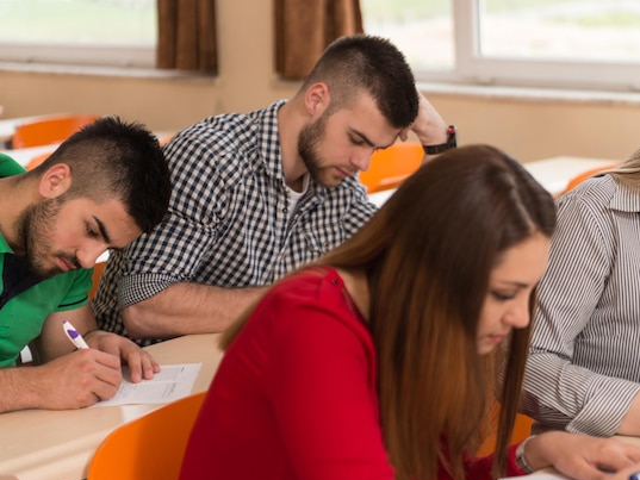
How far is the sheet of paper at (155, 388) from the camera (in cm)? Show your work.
Edge pixels: (95, 405), (201, 364)
Real size ≈ 22.4 cm
Size in the image = √((201 - 95)² + (405 - 364)²) = 114 px
Focal length ≈ 1100 px
Distance from the camera = focal length · real size / size in the image = 1100 · 22.4 / 114 = 216.1 cm
